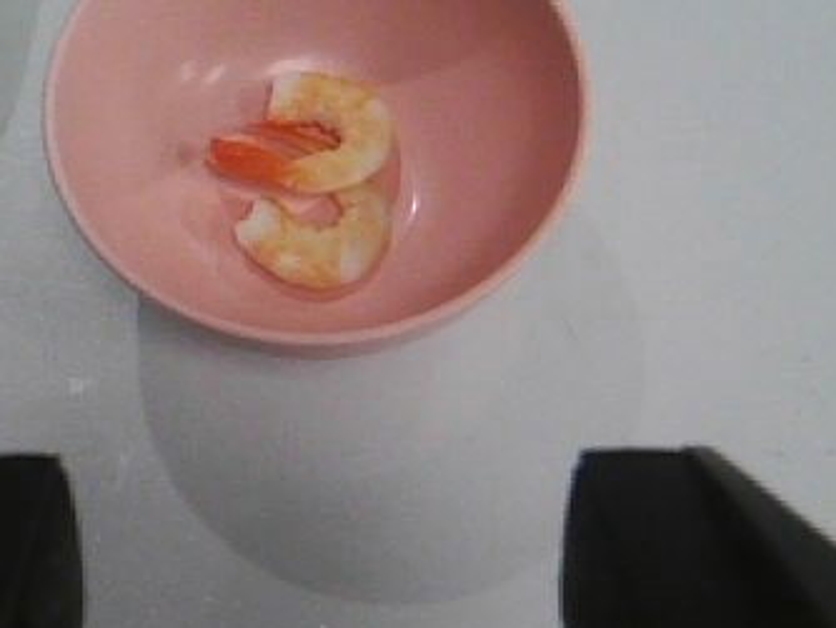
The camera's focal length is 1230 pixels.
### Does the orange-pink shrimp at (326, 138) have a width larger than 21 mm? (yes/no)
Yes

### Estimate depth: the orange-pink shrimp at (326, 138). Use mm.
Roughly 349 mm from the viewpoint.

